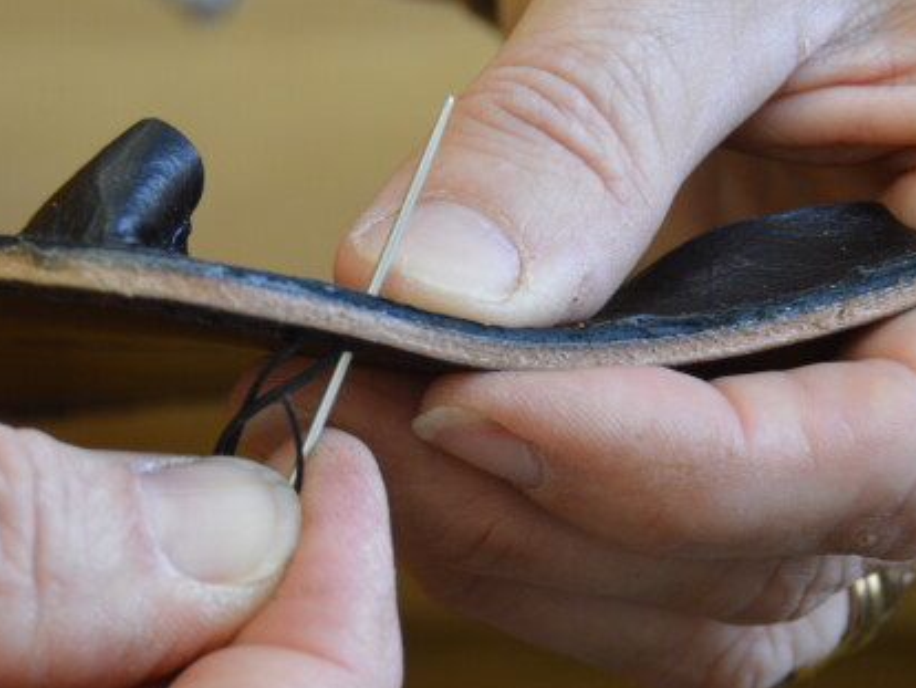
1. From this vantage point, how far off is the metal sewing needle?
~260 mm.
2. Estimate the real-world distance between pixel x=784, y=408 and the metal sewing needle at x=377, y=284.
~39 mm.
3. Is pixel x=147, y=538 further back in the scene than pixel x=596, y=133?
No.
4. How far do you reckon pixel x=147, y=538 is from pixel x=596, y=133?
~67 mm.
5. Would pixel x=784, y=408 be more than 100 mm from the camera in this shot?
Yes.
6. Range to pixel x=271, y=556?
~241 mm.
